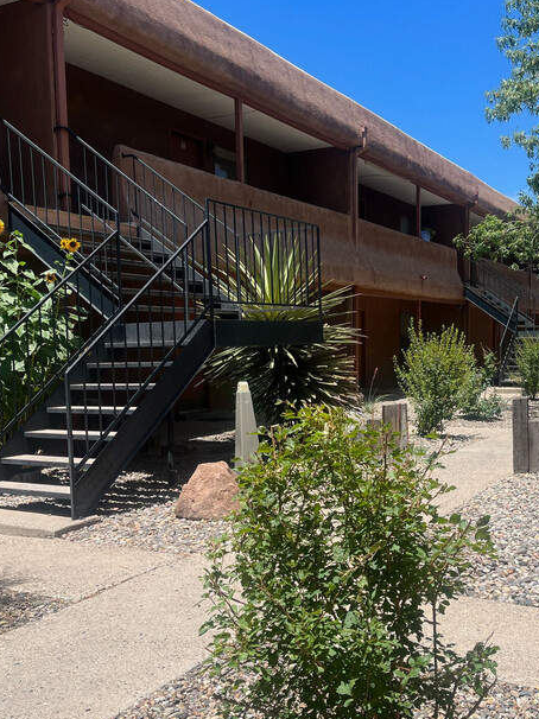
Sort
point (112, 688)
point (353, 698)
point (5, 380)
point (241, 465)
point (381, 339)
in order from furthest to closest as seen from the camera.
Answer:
point (381, 339) → point (5, 380) → point (112, 688) → point (241, 465) → point (353, 698)

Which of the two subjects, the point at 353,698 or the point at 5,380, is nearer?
the point at 353,698

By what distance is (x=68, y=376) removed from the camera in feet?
22.9

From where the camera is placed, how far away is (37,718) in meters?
3.23

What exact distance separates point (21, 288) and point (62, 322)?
0.56 metres

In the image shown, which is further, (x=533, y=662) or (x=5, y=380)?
(x=5, y=380)

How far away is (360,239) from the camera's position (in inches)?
694

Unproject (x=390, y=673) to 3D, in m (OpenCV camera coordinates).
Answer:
(0.35, 0.92, 2.27)

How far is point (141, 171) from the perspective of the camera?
40.6 feet

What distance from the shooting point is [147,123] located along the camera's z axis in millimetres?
14763

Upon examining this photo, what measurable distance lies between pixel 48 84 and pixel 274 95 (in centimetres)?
495

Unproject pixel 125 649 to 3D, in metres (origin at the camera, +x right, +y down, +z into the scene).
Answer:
(-0.72, 1.44, 3.93)

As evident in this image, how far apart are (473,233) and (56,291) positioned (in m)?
13.5

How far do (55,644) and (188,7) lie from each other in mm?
10756

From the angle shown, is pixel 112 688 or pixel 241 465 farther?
pixel 112 688

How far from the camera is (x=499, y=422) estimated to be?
13795mm

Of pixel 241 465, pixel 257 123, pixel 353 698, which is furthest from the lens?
pixel 257 123

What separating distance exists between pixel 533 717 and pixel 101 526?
4.39 m

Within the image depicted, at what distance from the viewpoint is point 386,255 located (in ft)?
61.6

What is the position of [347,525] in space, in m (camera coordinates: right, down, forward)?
(0.24, 0.51, 2.42)

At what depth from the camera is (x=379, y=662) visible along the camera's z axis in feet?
7.42

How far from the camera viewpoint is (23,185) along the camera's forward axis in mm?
9711

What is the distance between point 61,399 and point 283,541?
5.87m
